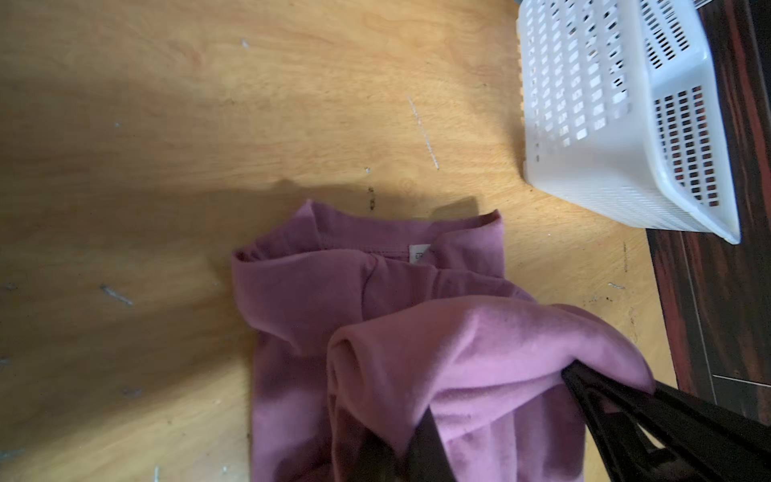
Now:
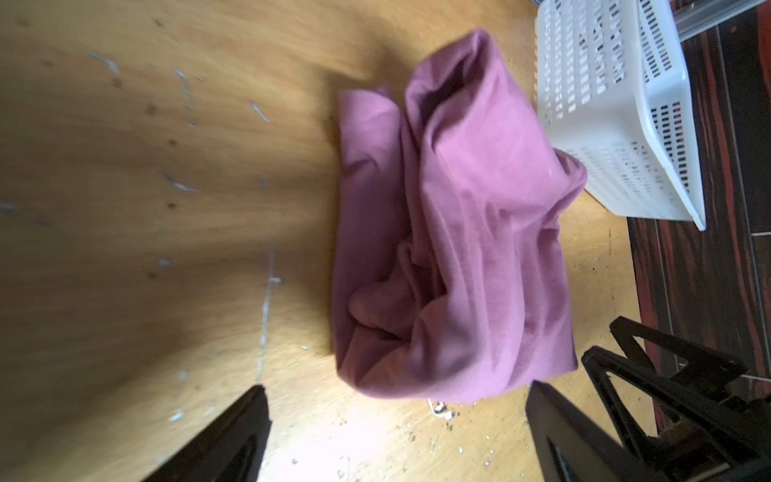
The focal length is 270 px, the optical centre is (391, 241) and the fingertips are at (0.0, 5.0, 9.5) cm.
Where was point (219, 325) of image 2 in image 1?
out of view
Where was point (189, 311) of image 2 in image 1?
out of view
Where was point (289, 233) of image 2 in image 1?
[182, 442]
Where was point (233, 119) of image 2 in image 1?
[73, 324]
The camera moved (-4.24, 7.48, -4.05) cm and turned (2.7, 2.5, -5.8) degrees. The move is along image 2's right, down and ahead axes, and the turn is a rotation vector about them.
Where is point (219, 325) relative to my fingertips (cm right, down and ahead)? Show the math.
Match in image 1: out of view, so can't triangulate
Depth ≈ 11.9 cm
Right of the camera ≈ -7.6 cm
Down from the camera ≈ 3.4 cm
From the fingertips = (right, down, depth) - fingertips = (-7.6, 3.4, 11.9) - (0.0, 5.0, 9.5) = (-7.6, -1.6, 2.4) cm
Would the fingertips close on that exact spot? no
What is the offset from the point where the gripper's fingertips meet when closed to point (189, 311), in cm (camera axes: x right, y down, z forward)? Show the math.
Match in image 1: out of view, so can't triangulate
Depth ≈ 11.3 cm
Right of the camera ≈ -8.5 cm
Down from the camera ≈ 2.7 cm
From the fingertips = (right, down, depth) - fingertips = (-8.5, 2.7, 11.3) - (0.0, 5.0, 9.5) = (-8.5, -2.3, 1.8) cm
Would the fingertips close on that exact spot? no
